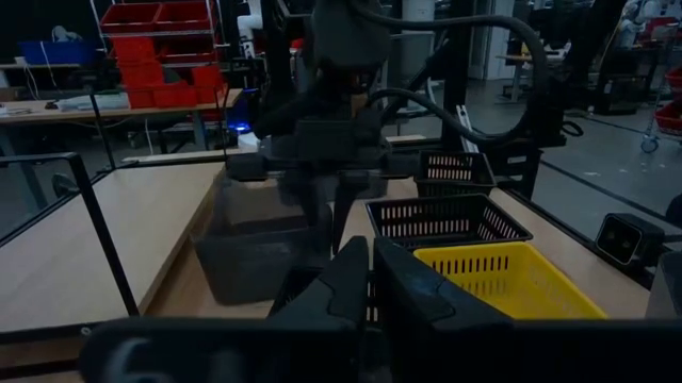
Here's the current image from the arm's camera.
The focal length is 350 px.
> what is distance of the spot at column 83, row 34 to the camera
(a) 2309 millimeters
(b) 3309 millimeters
(b)
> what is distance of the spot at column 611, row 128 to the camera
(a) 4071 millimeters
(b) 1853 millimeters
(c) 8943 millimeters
(a)
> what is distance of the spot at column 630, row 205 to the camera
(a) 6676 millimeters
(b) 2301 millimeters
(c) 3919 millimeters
(b)
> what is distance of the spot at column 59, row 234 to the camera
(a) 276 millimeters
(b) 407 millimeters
(b)
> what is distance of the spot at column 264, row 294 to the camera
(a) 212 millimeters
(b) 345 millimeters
(b)
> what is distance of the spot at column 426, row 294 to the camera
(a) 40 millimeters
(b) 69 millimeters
(b)
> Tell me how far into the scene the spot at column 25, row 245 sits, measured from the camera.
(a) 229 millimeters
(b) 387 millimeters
(b)
